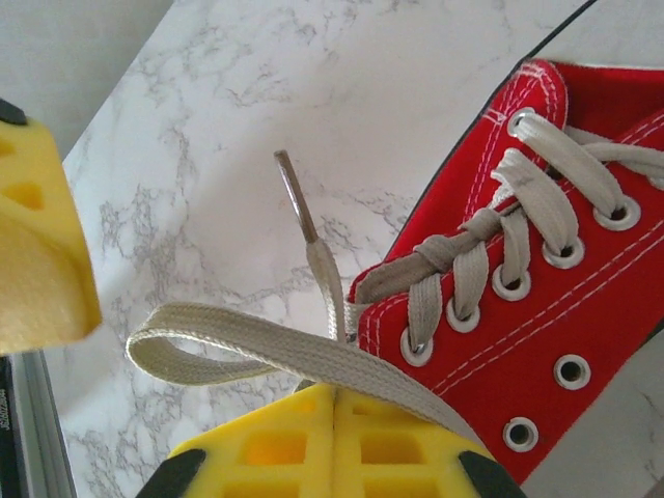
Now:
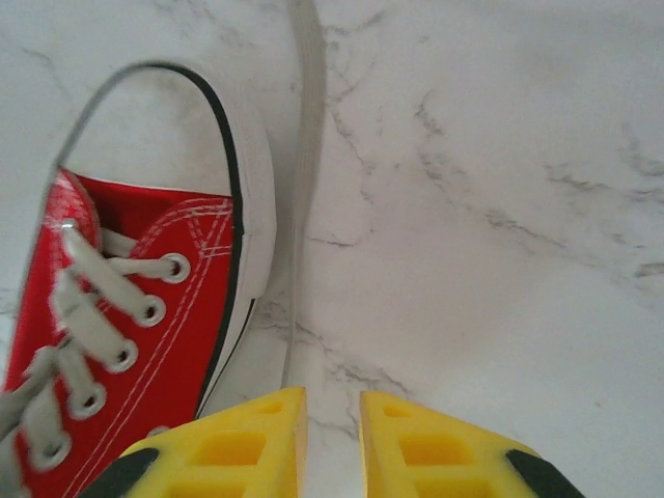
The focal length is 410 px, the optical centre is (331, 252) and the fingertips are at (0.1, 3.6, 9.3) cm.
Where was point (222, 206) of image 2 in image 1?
out of view
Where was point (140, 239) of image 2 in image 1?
[634, 127]
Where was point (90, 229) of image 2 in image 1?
[559, 114]
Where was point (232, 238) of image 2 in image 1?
out of view
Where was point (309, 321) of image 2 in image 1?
out of view
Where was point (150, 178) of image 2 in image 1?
out of view
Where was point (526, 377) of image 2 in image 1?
out of view
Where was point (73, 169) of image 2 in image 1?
[550, 58]
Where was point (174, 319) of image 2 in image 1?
[648, 233]
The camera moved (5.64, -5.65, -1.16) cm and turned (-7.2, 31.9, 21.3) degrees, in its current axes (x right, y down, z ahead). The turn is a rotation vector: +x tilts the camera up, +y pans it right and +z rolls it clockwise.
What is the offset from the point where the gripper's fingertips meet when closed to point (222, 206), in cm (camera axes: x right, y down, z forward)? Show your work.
In image 1: out of view, so can't triangulate
Depth ≈ 13.2 cm
Right of the camera = (x - centre x) × depth / focal length = (222 - 331) × 13.2 / 410 = -3.5 cm
Down from the camera = (y - centre y) × depth / focal length = (206 - 252) × 13.2 / 410 = -1.5 cm
Offset = (right, down, depth) - fingertips = (-3.5, -1.5, 13.2) - (0.1, 3.6, 9.3) = (-3.6, -5.1, 3.9) cm
Between the fingers? no
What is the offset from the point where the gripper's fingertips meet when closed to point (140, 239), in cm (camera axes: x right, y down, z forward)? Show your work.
In image 1: (634, 127)
Lens distortion: small
With the camera's turn undone = (634, 127) rotated by (7.2, -31.9, -21.3) degrees = (312, 44)
Parallax in y = 44 - 239 = -195 px
Pixels from centre = 44 - 252 = -208 px
Depth = (focal length × move down - pixels from centre × move ahead) / parallax = (410 × (-5.65) - (-208) × (-1.16)) / (-195) = (-2316.5 - 241.28) / (-195) = -2557.78 / (-195) = 13.1 cm
Right of the camera = (x - centre x) × depth / focal length = (140 - 331) × 13.1 / 410 = -6.1 cm
Down from the camera = (y - centre y) × depth / focal length = (239 - 252) × 13.1 / 410 = -0.4 cm
Offset = (right, down, depth) - fingertips = (-6.1, -0.4, 13.1) - (0.1, 3.6, 9.3) = (-6.2, -4.0, 3.8) cm
Between the fingers? no
